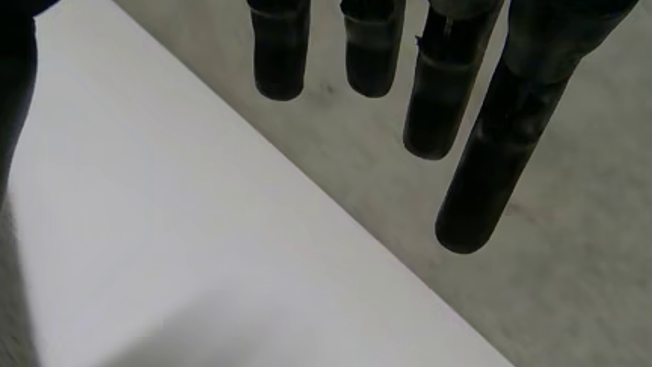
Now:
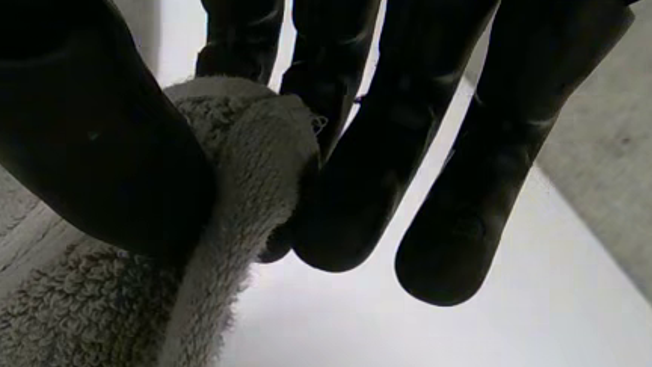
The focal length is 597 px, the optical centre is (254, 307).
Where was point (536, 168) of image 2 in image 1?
[255, 131]
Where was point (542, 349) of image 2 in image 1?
[281, 319]
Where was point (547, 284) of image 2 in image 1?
[279, 248]
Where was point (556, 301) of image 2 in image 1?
[291, 263]
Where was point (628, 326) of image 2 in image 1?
[370, 275]
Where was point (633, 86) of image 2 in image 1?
[323, 34]
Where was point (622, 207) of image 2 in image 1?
[342, 157]
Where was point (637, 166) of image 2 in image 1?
[345, 114]
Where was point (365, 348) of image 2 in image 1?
out of view
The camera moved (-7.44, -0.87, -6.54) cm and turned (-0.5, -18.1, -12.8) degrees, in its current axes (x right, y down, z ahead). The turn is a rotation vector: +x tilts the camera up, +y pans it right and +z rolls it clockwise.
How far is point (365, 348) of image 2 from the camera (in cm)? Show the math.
Match in image 1: out of view, so can't triangulate
Depth ≈ 34.4 cm
